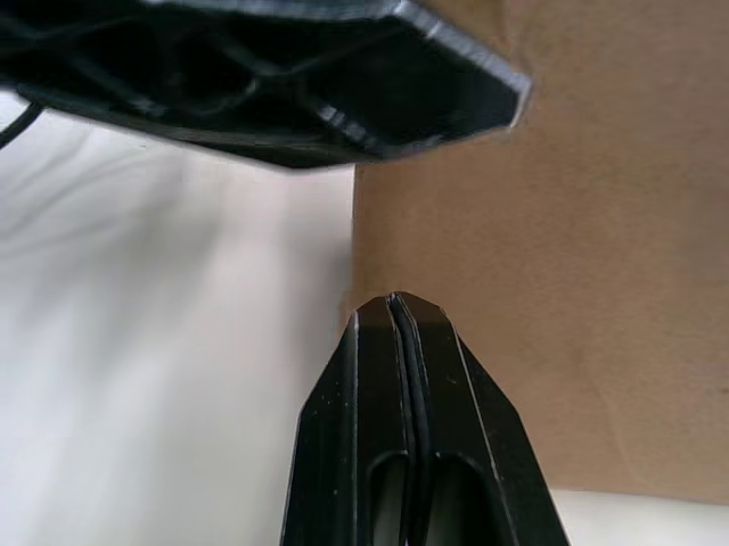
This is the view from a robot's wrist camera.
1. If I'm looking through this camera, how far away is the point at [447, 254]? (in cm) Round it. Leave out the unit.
10
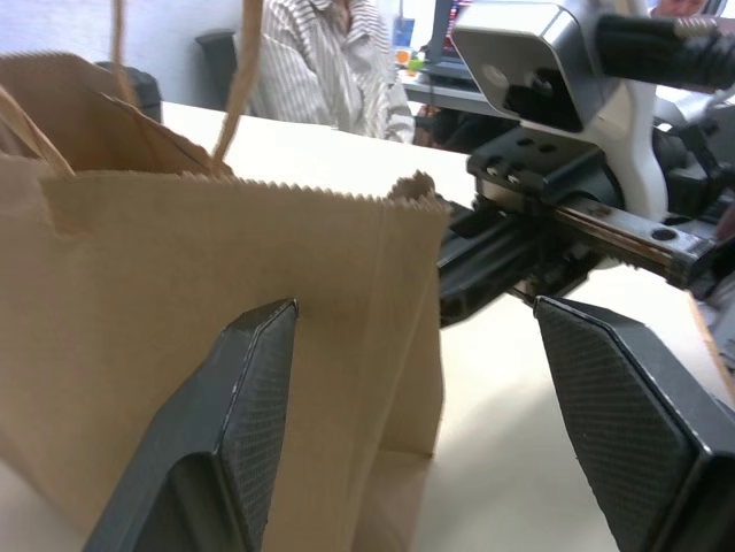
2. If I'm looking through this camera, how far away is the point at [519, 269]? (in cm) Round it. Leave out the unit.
15
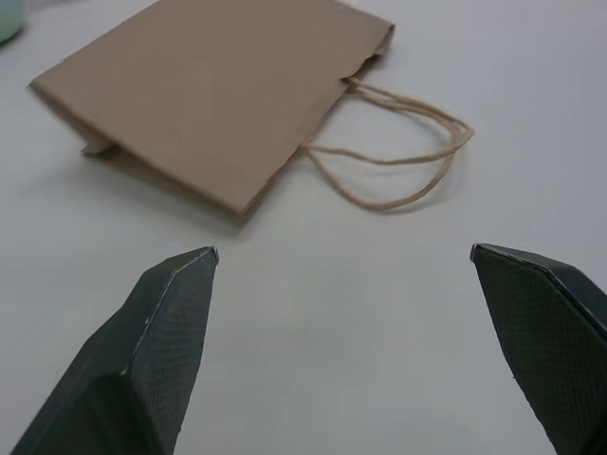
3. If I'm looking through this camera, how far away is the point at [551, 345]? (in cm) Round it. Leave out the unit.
7
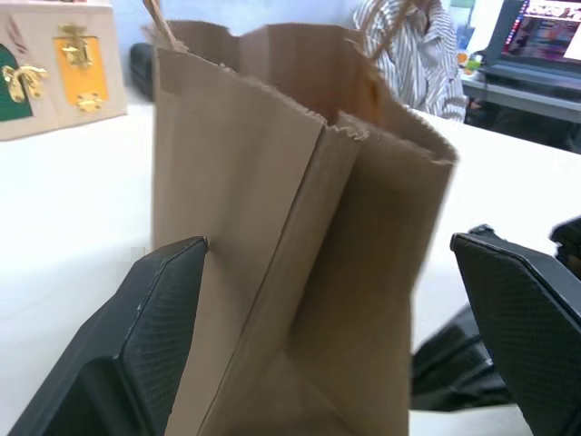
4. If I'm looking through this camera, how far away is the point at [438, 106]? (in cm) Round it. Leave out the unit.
91
